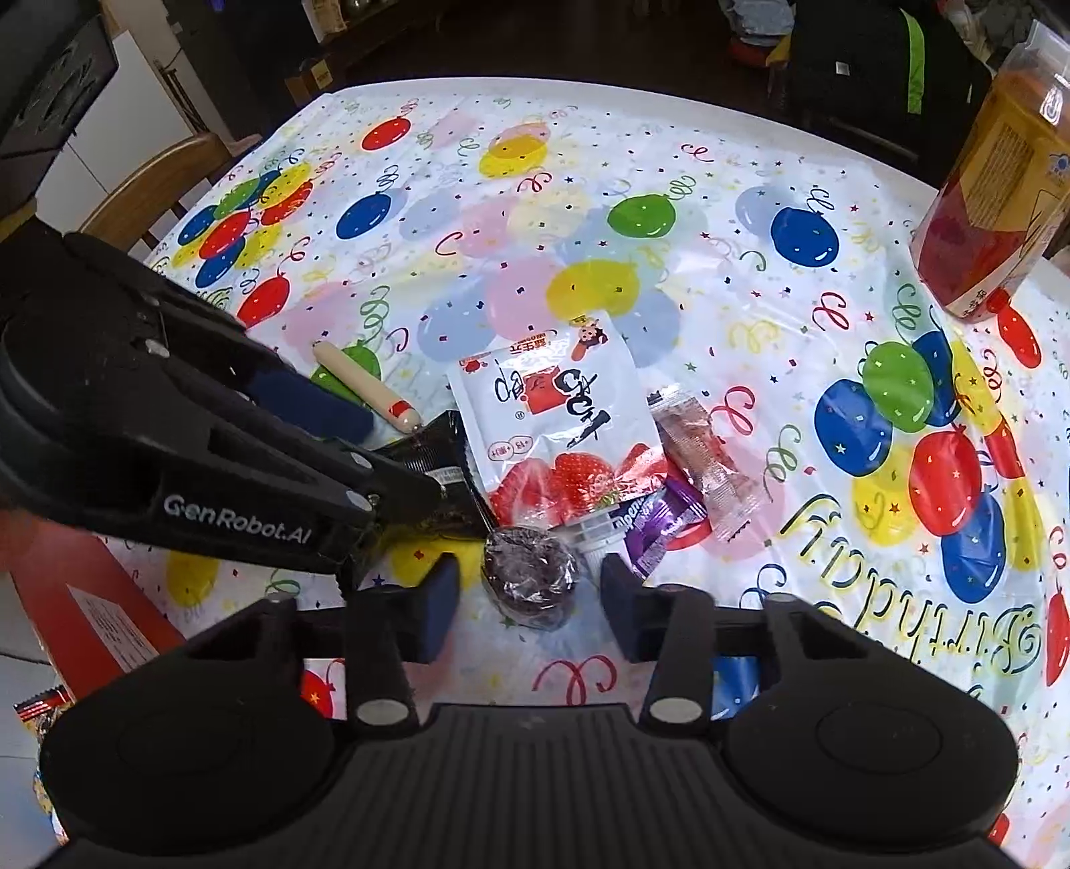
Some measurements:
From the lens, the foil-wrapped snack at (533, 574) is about 16.2 centimetres away.
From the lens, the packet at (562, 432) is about 18.1 centimetres away.
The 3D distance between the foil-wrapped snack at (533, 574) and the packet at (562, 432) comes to 5.2 centimetres.
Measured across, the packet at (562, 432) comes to 6.6 centimetres.
